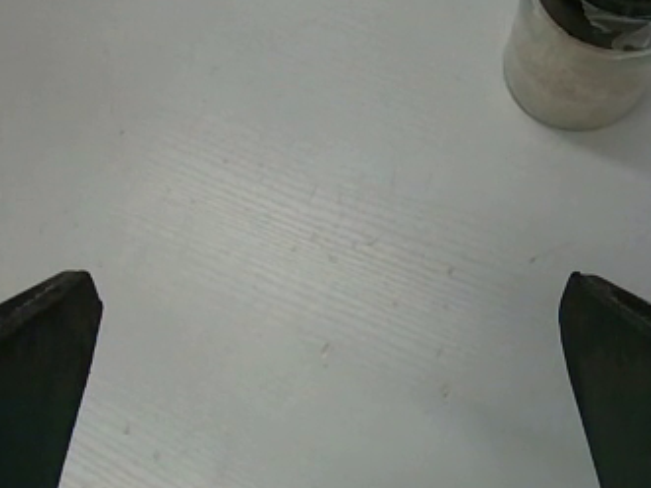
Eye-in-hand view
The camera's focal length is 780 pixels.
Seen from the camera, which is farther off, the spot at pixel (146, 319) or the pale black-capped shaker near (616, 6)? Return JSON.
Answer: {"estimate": "spot at pixel (146, 319)"}
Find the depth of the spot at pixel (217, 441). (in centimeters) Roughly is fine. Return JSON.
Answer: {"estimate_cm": 34}
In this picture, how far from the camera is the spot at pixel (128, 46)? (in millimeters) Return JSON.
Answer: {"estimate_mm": 377}
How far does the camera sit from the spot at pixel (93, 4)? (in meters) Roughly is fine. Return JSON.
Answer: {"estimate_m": 0.38}
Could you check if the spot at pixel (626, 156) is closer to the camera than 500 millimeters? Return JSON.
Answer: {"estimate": true}
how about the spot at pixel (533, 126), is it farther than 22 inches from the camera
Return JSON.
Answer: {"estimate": false}
